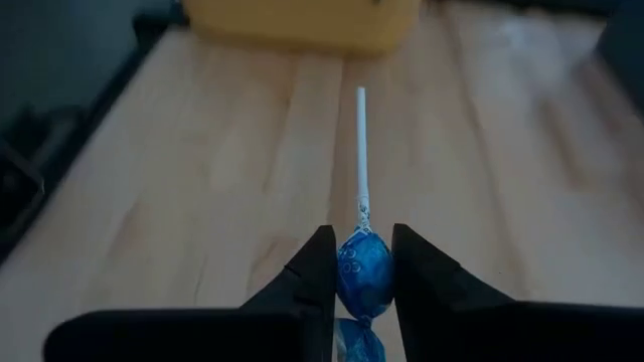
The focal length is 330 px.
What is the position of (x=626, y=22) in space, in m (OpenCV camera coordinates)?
(0.344, -0.182, 0.372)

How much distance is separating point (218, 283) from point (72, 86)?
0.777 ft

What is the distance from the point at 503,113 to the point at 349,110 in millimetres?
159

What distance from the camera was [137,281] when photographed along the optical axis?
201 millimetres

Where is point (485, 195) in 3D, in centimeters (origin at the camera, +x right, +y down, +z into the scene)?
(13.1, 1.1, 26.6)

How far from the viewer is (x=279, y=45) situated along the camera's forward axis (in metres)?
0.360

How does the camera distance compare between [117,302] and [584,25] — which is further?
[584,25]

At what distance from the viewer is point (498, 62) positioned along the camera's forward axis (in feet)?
1.259

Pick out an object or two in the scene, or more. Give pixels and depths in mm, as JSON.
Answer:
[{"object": "blue lollipop", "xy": [363, 263], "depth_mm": 94}]

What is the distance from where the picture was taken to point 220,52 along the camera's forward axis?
0.343 m

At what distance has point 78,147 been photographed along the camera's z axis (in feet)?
0.837

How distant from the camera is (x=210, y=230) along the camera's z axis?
0.739ft

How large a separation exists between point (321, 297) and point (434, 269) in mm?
26

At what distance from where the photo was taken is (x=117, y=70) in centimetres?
31.1

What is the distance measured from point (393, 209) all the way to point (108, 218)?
0.203 meters

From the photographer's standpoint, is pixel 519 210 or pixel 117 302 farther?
pixel 519 210

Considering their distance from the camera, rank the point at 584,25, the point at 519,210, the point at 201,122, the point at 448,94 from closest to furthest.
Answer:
1. the point at 519,210
2. the point at 201,122
3. the point at 448,94
4. the point at 584,25

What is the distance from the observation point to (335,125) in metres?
0.297
